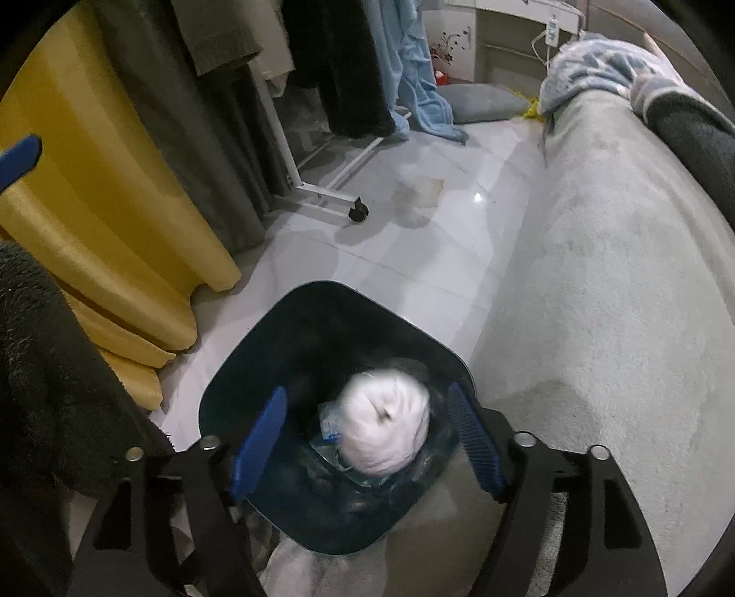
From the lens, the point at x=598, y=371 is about 91 mm away.
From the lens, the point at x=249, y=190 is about 658 mm away.
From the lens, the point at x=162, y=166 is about 367 mm away.
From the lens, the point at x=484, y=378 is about 210 mm away.
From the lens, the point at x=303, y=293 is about 295 mm away.
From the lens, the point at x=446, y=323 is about 553 mm away.
